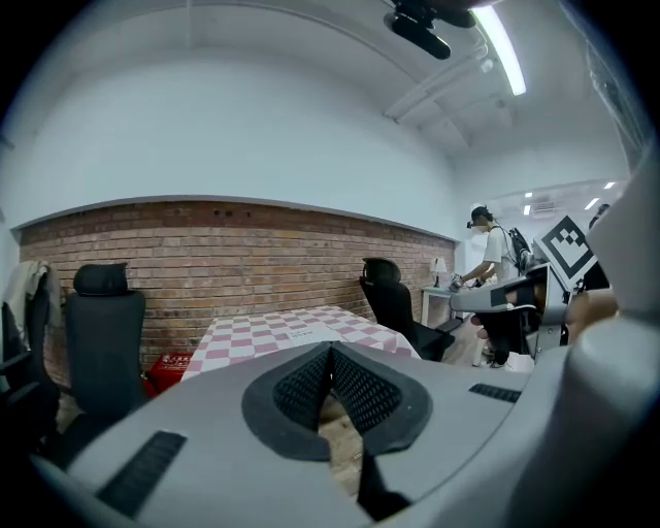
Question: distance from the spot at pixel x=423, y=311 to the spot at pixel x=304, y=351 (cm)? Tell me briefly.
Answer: About 211 cm.

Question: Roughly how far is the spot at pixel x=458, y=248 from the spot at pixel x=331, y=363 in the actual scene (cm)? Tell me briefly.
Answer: My estimate is 326 cm.

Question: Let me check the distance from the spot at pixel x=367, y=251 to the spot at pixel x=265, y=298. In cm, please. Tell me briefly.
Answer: Around 90 cm.

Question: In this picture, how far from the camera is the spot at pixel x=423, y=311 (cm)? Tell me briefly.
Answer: Estimated at 175 cm.

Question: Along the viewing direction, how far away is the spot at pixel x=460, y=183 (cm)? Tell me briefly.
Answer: 230 cm or so.

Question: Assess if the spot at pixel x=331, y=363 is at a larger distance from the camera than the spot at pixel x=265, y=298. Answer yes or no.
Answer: no

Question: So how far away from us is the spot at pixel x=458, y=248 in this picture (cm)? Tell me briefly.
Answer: It's about 235 cm away.

